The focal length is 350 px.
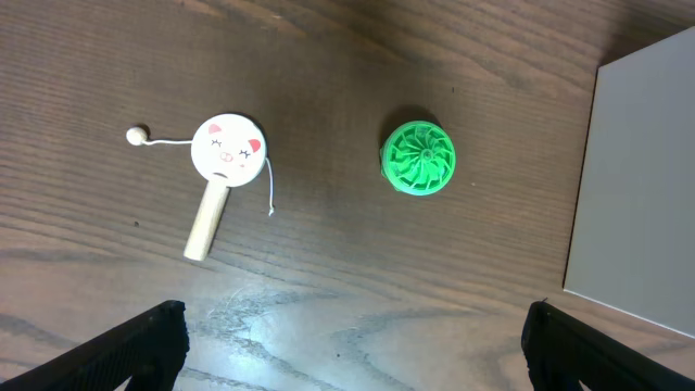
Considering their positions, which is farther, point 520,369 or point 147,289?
point 520,369

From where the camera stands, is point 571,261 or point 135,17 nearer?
point 135,17

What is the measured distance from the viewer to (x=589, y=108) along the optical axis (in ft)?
0.95

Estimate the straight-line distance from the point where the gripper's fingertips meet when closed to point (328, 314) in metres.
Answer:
0.17

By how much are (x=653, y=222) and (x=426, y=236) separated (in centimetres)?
14.2

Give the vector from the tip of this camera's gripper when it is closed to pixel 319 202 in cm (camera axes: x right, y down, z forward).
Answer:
(-2.1, -2.9, 16.5)

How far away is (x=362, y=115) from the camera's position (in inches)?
10.39

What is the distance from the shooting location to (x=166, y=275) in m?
0.25

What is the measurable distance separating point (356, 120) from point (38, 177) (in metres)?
0.22

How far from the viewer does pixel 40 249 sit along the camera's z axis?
0.774ft

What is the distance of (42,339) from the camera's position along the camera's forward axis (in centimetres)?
23.6

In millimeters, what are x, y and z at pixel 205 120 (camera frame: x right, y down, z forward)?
(-103, -54, 250)

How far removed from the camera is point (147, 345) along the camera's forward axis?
79 mm

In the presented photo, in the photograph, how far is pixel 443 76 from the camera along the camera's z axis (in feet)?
0.89

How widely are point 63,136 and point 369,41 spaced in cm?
22.4

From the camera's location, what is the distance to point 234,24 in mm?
251

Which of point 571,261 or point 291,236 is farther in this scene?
point 571,261

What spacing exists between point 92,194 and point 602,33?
1.350ft

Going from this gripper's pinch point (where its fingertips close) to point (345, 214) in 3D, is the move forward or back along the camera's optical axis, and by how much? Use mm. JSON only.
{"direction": "forward", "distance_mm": 167}

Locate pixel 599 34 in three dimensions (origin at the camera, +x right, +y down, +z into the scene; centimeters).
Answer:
(20.7, -13.4, 28.9)

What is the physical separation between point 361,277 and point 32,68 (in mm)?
267

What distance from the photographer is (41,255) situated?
0.24 meters

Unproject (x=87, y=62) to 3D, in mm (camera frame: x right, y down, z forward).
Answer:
(-180, -92, 239)

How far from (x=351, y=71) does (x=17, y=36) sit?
225 millimetres

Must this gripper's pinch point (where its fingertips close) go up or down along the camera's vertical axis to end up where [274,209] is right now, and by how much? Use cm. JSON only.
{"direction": "up", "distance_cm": 2.5}
